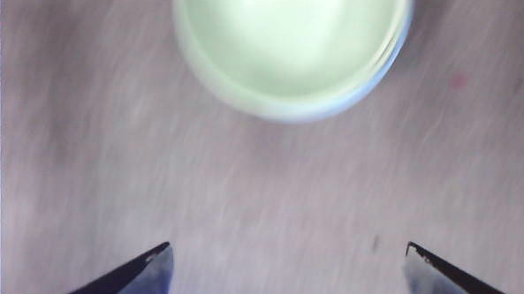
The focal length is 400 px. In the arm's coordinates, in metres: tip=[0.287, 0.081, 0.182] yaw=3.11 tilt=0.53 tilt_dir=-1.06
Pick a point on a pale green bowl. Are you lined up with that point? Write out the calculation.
Pale green bowl: pixel (284, 40)
Where the gripper would land: (355, 228)
Gap right in the picture ≈ -0.052 m
Gap up in the picture ≈ 0.144 m
Picture right, in the arm's axes = (cos(yaw), sin(yaw)) = (cos(3.11), sin(3.11)) = (-1.000, 0.032)
Picture up, in the arm's axes = (-sin(yaw), cos(yaw)) = (-0.032, -1.000)
Move = gap right × picture right + gap up × picture up = -0.052 × (-1.000, 0.032) + 0.144 × (-0.032, -1.000) = (0.047, -0.146) m
Goal = tip + move = (0.287, 0.081) + (0.047, -0.146) = (0.334, -0.065) m
Distance to move = √(0.047² + (-0.146)²) = 0.153 m
Lined up (within 0.02 m)? 0.153 ≥ 0.02, so no
